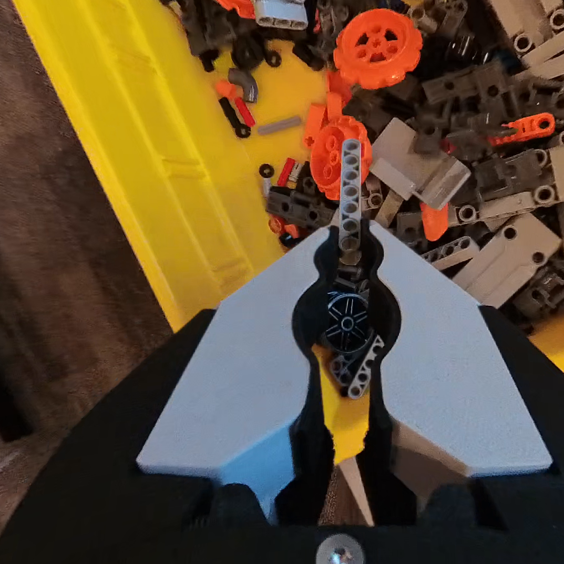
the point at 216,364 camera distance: 9 centimeters
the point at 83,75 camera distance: 15 centimeters
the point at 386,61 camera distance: 18 centimeters
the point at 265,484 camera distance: 7 centimeters
